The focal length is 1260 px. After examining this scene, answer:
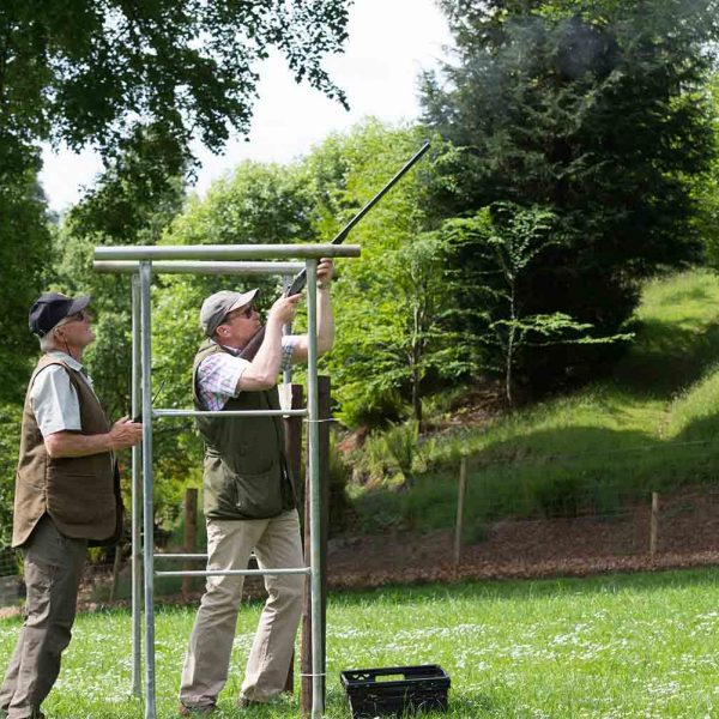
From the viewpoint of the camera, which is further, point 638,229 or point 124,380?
point 124,380

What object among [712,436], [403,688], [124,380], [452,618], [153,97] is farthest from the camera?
[124,380]

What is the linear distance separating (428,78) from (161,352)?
11.9 m

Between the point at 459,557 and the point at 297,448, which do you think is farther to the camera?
the point at 459,557

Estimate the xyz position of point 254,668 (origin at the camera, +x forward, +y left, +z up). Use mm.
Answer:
(6691, 555, -1634)

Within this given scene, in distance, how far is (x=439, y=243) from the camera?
28.4 m

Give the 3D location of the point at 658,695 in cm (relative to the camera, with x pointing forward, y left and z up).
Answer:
(650, -154, -173)

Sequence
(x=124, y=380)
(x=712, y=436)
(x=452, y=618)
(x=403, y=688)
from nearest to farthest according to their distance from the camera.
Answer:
1. (x=403, y=688)
2. (x=452, y=618)
3. (x=712, y=436)
4. (x=124, y=380)

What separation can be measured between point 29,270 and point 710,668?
17.0 metres

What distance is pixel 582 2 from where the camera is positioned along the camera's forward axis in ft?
63.2

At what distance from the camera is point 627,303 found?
30500 mm

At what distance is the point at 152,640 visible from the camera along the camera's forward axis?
5848 mm

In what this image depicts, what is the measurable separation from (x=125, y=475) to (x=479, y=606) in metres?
20.2

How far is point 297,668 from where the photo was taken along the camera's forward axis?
329 inches

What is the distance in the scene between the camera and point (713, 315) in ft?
115

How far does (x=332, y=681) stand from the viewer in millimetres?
7566

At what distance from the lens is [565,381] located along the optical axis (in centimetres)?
3088

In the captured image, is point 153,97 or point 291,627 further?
point 153,97

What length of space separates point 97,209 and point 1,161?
8.49 ft

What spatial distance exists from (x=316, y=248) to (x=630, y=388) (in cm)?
2569

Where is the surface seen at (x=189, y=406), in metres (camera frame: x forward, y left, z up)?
(35.75, 4.80, -1.34)

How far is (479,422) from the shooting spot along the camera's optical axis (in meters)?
31.0

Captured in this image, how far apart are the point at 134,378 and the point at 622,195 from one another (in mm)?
23811
